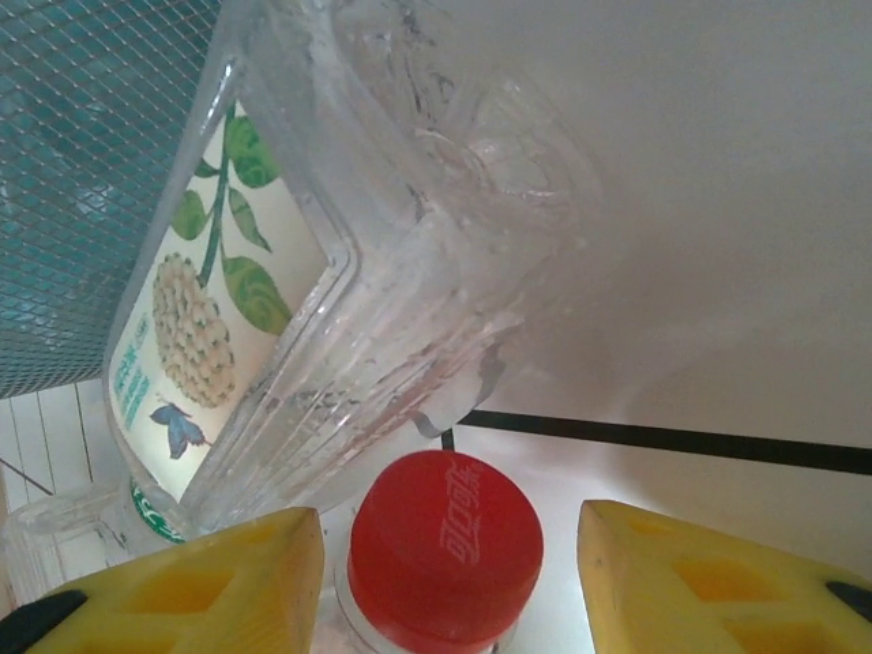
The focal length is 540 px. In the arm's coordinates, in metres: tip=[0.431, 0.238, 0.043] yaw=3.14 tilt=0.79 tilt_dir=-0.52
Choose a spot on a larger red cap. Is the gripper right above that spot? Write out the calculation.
Larger red cap: pixel (446, 534)
Where the gripper would land: (447, 531)
Error right in the image ~ 0.008 m
Error up in the image ~ 0.006 m
Image right, in the arm's axes = (cos(yaw), sin(yaw)) = (cos(3.14), sin(3.14)) = (-1.000, 0.002)
Image up, in the arm's axes = (-sin(yaw), cos(yaw)) = (-0.002, -1.000)
Move = error right * image right + error up * image up = 0.008 * (-1.000, 0.002) + 0.006 * (-0.002, -1.000) = (-0.008, -0.006) m
Target = tip + move = (0.431, 0.238) + (-0.008, -0.006) = (0.423, 0.232) m
Length of the move = sqrt((-0.008)**2 + (-0.006)**2) = 0.010 m
Lined up (within 0.02 m)? 0.010 < 0.02, so yes
